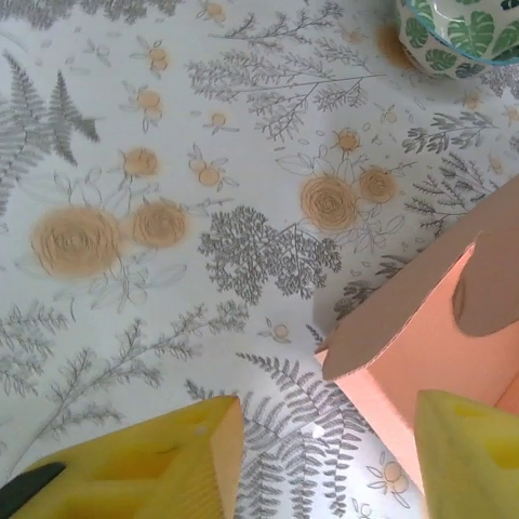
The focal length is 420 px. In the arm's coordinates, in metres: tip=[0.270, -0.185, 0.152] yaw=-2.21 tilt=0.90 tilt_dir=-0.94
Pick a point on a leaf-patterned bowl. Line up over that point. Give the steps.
Leaf-patterned bowl: at (446, 45)
Going straight down, the gripper lands at: (233, 427)
Offset right in the image ≈ 0.120 m
Offset up in the image ≈ 0.245 m
Image right, in the arm's axes = (cos(yaw), sin(yaw)) = (cos(-2.21), sin(-2.21)) = (-0.597, -0.803)
Image up, in the arm's axes = (-sin(yaw), cos(yaw)) = (0.803, -0.597)
Move = offset right × image right + offset up × image up = 0.120 × (-0.597, -0.803) + 0.245 × (0.803, -0.597) = (0.125, -0.243) m
Target = tip + move = (0.270, -0.185) + (0.125, -0.243) = (0.395, -0.428) m
Distance to move = √(0.125² + (-0.243)²) = 0.273 m
Lined up before moving (within 0.02 m)? 0.273 ≥ 0.02, so no
